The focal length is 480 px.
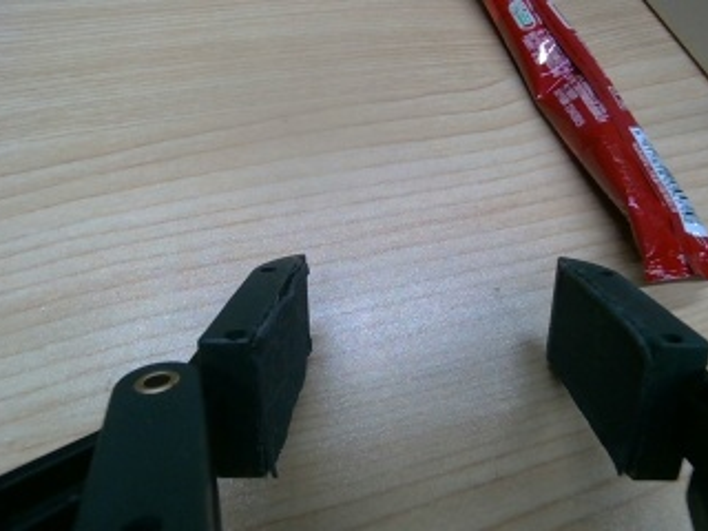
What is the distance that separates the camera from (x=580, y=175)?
13.5 centimetres

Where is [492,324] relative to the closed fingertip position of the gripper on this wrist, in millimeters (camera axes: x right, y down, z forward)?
(16, 6, 0)

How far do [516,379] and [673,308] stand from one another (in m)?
0.045

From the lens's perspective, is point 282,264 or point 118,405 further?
point 282,264

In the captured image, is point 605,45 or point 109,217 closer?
point 109,217

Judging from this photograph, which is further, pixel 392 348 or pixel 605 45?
pixel 605 45

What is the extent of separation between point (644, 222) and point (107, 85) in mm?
163

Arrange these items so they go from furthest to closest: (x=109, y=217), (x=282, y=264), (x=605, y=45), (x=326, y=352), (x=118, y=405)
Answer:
1. (x=605, y=45)
2. (x=109, y=217)
3. (x=326, y=352)
4. (x=282, y=264)
5. (x=118, y=405)

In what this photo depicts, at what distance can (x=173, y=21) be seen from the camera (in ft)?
0.572

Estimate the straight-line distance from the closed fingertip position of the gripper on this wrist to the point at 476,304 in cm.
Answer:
1.3

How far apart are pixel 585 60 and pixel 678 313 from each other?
0.077 m

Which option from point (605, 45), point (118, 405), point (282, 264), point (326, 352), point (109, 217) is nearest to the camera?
point (118, 405)

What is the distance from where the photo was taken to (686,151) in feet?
0.453

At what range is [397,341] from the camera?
112mm

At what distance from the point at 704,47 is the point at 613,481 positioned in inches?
5.74

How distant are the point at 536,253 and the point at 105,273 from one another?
0.109 meters

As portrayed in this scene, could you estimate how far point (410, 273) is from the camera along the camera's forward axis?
12.1cm

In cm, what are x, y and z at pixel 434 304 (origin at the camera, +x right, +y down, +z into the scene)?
(2.0, 0.9, 11.6)

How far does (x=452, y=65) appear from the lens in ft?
0.524

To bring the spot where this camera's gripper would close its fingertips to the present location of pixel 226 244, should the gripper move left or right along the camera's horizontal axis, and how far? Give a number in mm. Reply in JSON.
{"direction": "left", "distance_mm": 50}

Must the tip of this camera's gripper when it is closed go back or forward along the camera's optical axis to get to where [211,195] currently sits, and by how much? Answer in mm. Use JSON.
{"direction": "forward", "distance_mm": 22}

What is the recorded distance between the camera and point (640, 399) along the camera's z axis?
0.063m

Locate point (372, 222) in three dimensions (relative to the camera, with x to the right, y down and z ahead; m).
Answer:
(0.005, -0.012, 0.129)

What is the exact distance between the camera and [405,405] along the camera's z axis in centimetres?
10.4

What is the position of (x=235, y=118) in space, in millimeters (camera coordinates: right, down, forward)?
(-36, -45, 149)

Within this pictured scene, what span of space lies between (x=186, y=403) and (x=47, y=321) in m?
0.075

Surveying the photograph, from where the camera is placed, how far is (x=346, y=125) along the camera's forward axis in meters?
0.147
